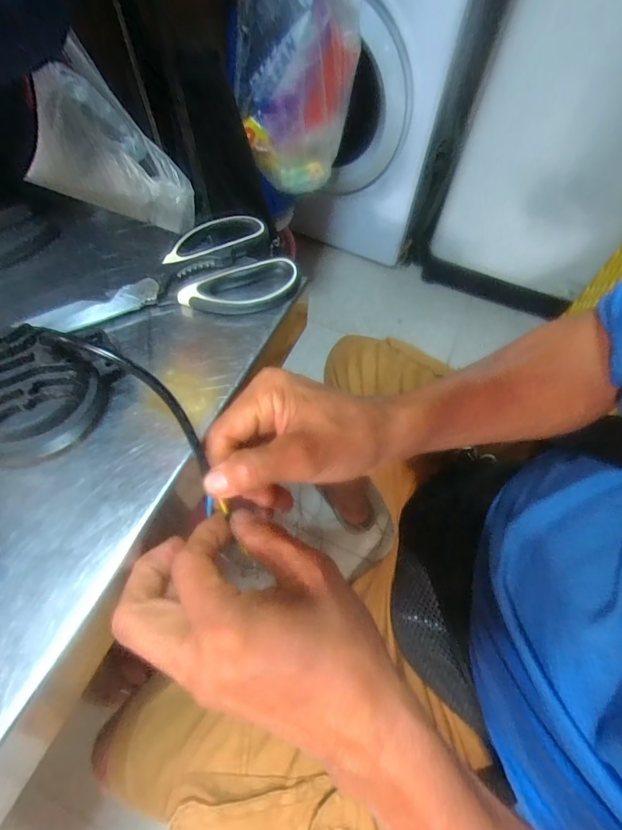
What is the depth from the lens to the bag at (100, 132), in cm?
41.3
